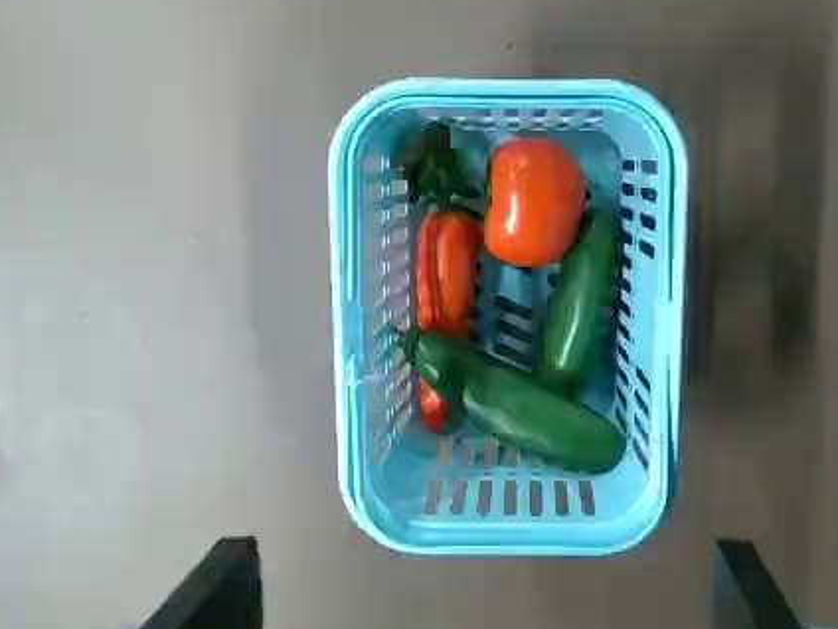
Tell me the distance from the camera to the orange-red tomato. Give it in centimeters. Approximately 50.0 centimeters
Could you tell me the width of the orange-red tomato, in centimeters? Approximately 6.6 centimeters
Give the depth of the long red pepper relative to the camera. Give it in centimeters. Approximately 54.1 centimeters
